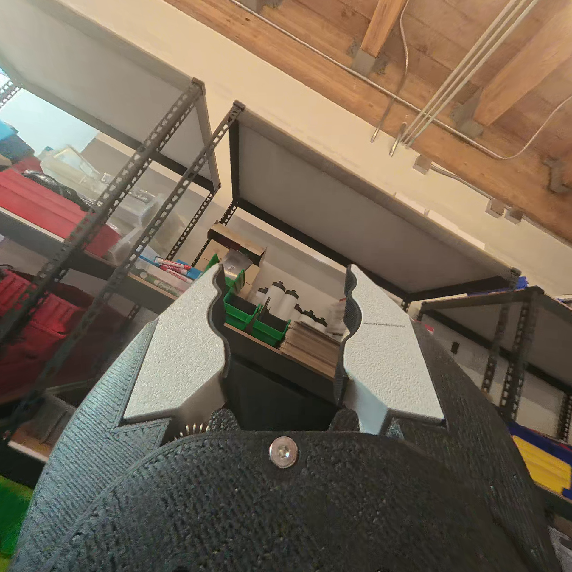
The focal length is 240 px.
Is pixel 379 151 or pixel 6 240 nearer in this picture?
pixel 6 240

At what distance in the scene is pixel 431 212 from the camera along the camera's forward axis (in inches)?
40.78

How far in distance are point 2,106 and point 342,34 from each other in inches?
87.67

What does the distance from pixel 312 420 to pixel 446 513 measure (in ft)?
2.60

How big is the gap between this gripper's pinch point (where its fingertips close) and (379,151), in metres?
1.99

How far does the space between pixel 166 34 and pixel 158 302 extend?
205.0 centimetres

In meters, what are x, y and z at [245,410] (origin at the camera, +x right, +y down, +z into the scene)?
(-0.114, 0.348, 0.673)

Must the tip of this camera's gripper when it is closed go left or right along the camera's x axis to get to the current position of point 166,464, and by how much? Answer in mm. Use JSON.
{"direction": "left", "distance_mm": 24}

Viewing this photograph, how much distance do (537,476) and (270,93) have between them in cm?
237.5

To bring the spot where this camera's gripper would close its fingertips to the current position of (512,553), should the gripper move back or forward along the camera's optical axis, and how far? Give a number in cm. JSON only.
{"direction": "back", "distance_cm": 11.4}

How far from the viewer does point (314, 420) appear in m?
0.74

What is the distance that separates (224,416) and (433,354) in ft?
0.21

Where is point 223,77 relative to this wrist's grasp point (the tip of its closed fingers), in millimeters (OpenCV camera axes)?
(-424, -1416, 1488)

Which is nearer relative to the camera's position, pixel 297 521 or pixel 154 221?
pixel 297 521

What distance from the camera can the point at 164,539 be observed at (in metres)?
0.04

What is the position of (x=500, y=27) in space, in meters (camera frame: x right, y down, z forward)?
(0.979, -1.181, 1.098)

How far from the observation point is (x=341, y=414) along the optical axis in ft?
0.20

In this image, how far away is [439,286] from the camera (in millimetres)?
1241

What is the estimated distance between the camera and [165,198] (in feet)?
3.34

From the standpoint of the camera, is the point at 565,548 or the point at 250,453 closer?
the point at 250,453

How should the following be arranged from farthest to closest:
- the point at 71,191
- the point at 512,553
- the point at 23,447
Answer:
the point at 71,191, the point at 23,447, the point at 512,553

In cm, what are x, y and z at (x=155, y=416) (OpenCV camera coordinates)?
(-3.3, 3.3, 6.1)

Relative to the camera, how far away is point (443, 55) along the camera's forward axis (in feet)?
5.58

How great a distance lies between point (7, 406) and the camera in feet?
2.38

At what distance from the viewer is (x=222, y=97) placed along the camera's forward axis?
1.61m

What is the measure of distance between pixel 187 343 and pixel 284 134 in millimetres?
908

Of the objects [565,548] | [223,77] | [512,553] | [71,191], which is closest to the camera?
[512,553]
